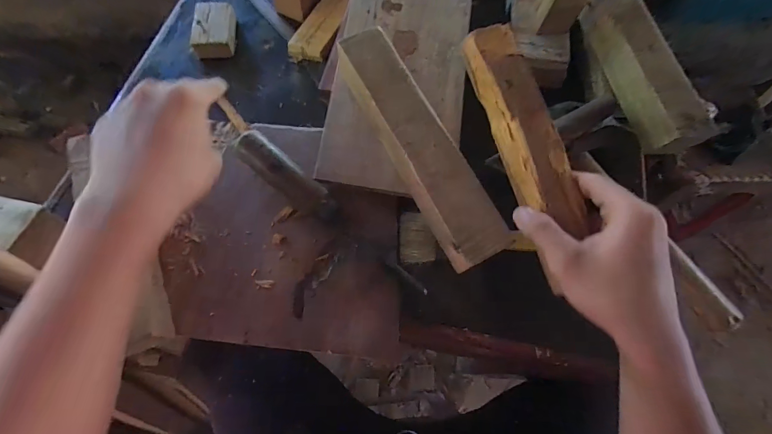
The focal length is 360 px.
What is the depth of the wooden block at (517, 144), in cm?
30.2
